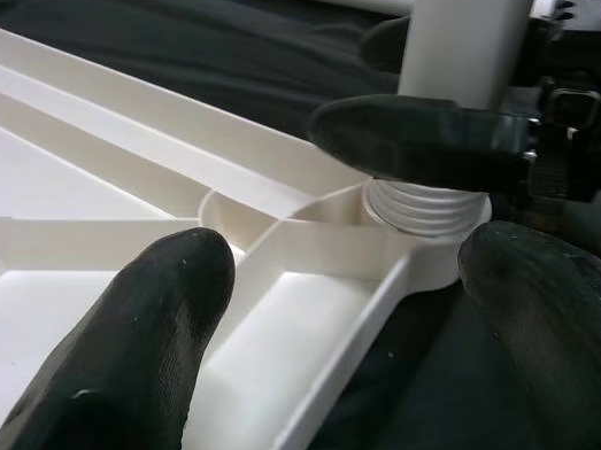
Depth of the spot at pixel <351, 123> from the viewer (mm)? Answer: ~131mm
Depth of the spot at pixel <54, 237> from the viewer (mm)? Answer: ~210mm
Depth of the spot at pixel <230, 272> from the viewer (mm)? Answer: ~101mm
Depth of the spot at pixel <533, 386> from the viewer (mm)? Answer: ~75mm
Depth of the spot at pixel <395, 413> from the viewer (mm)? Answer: ~164mm
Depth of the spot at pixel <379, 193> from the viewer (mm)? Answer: ~174mm
